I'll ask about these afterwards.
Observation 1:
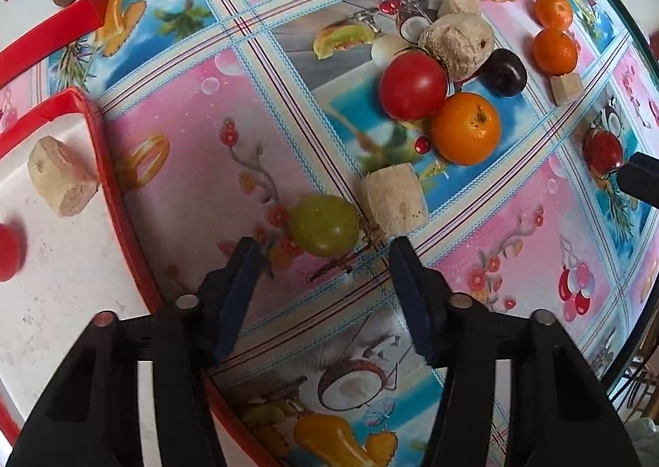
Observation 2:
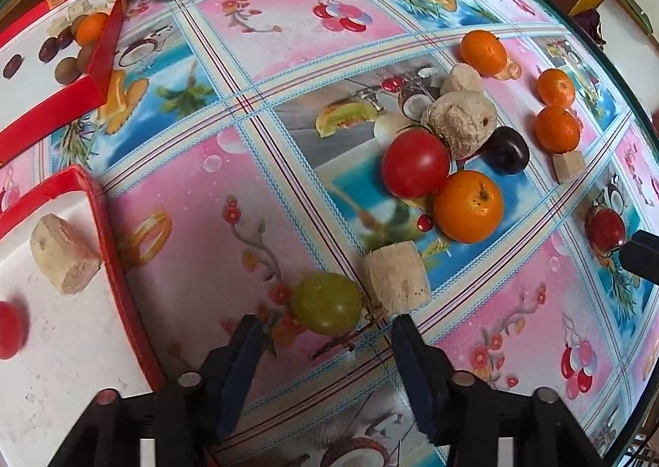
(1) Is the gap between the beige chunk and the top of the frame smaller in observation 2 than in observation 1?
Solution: no
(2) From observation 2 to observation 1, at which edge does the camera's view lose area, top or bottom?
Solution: top
